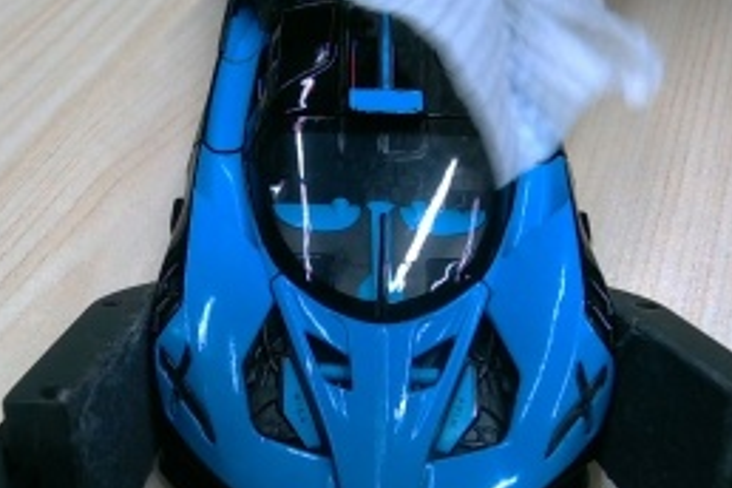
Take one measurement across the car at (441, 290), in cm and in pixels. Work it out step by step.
True size ≈ 6.2 cm
Endpoints: (174, 231), (611, 328)
Size in the image = sqrt((611 - 174)^2 + (328 - 231)^2) = 448 px
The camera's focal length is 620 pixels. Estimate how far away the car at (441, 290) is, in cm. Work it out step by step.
Depth = focal length * true size / size in the image = 620 * 6.2 / 448 = 8.6 cm
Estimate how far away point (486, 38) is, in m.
0.10
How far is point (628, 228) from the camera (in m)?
0.13
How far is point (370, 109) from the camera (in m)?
0.09
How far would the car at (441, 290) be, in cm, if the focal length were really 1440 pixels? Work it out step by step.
Depth = focal length * true size / size in the image = 1440 * 6.2 / 448 = 19.9 cm
